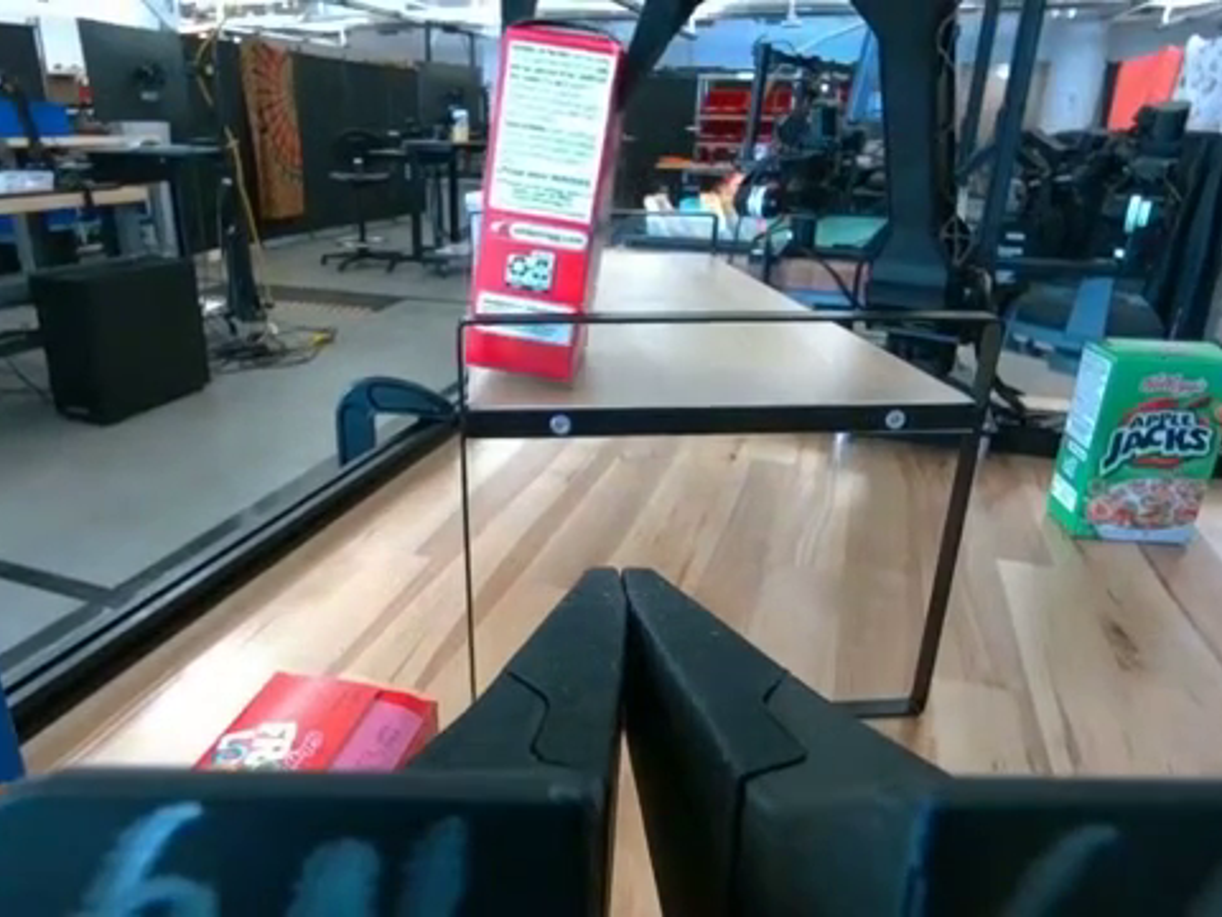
Viewed in portrait after an anticlockwise quarter-turn, does the black frame bar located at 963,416 lie toward the bottom or top? Top.
If I pad the canvas so the green cereal box located at 1154,385 ends up centred, which side needs the extra padding, right or left? Right.
